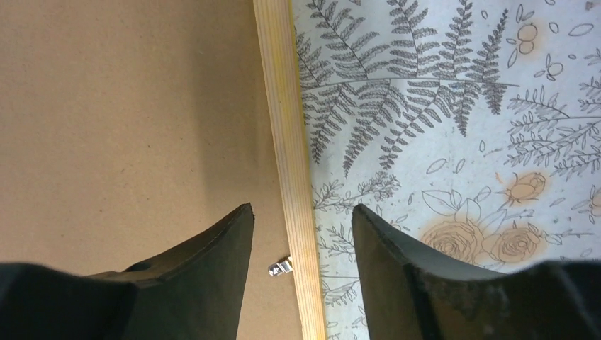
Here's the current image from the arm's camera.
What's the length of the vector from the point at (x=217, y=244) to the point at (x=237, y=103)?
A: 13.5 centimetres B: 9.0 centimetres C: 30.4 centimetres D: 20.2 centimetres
B
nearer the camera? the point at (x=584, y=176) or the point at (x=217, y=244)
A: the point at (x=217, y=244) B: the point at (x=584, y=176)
A
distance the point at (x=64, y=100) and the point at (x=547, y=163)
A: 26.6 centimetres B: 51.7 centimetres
A
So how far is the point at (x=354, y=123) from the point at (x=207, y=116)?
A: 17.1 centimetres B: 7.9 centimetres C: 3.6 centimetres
B
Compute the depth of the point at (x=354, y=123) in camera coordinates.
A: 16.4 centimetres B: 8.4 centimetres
A
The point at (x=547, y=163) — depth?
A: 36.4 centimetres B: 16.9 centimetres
B
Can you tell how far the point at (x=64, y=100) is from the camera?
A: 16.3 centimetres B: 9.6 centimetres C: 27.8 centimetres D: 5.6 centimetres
A
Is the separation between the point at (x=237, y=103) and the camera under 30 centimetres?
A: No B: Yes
B
